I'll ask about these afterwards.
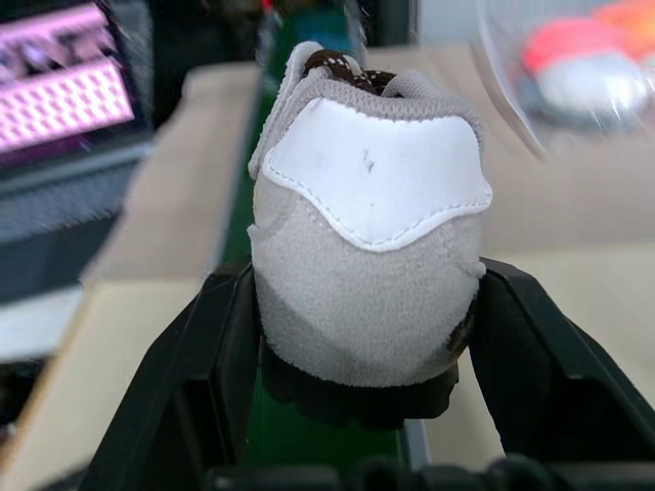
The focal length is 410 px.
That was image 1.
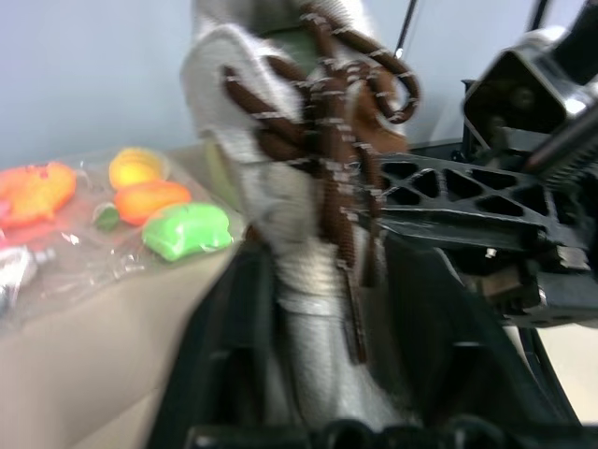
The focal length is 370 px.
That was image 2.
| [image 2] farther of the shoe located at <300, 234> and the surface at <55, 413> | The surface at <55, 413> |
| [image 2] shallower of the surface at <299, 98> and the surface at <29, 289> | The surface at <299, 98> |
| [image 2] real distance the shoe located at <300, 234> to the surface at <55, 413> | 284 millimeters |
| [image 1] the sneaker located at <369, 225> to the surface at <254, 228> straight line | 27 millimeters |
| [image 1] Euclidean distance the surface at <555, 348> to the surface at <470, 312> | 21 millimeters |
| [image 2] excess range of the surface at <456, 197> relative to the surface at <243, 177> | 26 millimeters |
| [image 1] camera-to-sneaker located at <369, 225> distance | 76 millimeters |
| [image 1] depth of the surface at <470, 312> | 85 millimeters |
